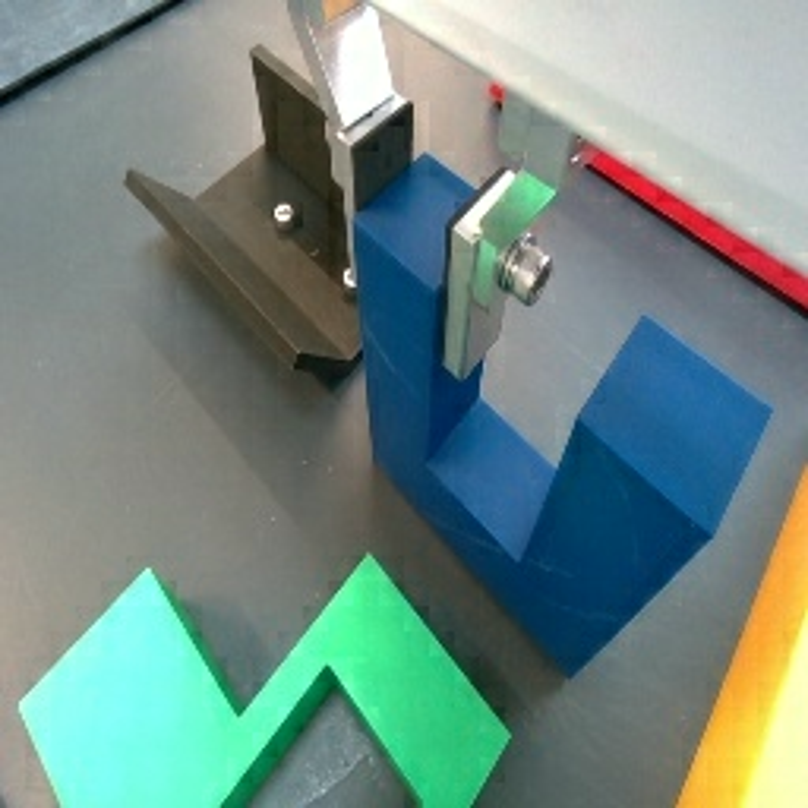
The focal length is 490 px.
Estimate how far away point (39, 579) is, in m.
0.19
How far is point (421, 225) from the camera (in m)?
0.13
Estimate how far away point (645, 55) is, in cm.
6.1
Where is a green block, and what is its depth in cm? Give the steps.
Location: (137, 714)
Edge pixels: (39, 681), (468, 681)
Size in the image = 468 - 39 = 429 px
Physical size ≈ 13.2 cm
Distance from the camera = focal length · physical size / size in the image = 490 · 13.2 / 429 = 15.1 cm
